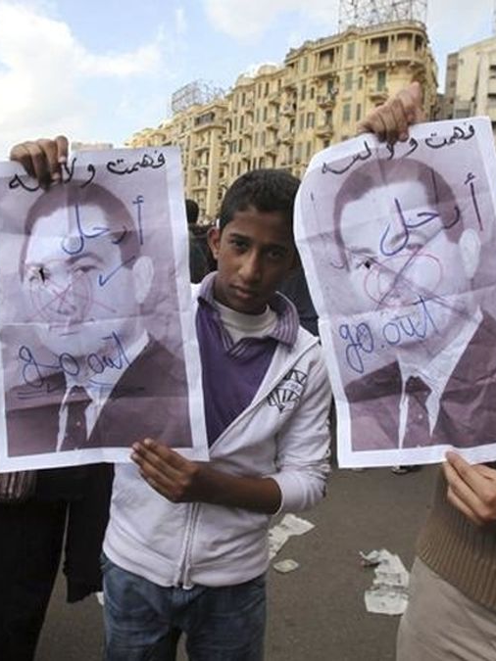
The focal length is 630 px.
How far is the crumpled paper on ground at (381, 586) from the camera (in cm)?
339.6
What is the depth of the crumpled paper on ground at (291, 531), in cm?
397.7
